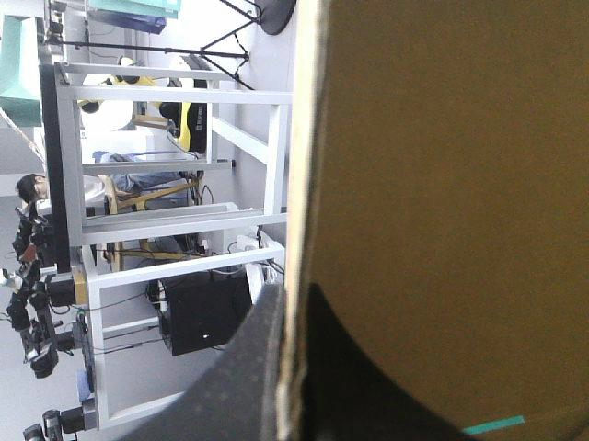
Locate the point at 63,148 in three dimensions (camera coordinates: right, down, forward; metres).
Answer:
(-1.044, -0.228, 2.109)

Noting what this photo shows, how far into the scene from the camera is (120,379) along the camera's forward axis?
9.551 ft

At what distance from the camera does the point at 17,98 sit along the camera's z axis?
2348 millimetres

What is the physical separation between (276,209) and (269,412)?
2.559 metres

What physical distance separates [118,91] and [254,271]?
1.209 metres

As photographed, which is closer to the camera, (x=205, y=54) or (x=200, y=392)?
(x=200, y=392)

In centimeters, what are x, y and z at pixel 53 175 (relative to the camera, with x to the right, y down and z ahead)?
(-106.4, -9.9, 206.7)

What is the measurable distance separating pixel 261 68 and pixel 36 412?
8.328 feet

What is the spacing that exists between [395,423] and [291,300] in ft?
0.148

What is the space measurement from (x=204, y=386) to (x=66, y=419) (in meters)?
2.967

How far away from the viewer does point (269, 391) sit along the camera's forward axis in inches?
2.77

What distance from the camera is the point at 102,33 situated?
4167 millimetres

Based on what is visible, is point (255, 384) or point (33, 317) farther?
point (33, 317)

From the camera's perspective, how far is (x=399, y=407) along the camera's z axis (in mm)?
66

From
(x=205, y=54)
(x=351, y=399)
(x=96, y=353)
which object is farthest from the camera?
(x=205, y=54)

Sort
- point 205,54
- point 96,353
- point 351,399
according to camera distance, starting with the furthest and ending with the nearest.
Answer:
point 205,54
point 96,353
point 351,399

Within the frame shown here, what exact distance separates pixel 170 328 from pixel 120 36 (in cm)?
291.6

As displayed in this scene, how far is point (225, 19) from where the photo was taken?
10.810ft

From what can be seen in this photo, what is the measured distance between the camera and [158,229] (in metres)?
2.409

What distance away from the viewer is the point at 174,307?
2.621 meters

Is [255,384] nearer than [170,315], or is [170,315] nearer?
[255,384]

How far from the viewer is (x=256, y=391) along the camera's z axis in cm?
7.0

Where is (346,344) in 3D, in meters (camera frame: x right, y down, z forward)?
(0.011, 0.028, 0.086)
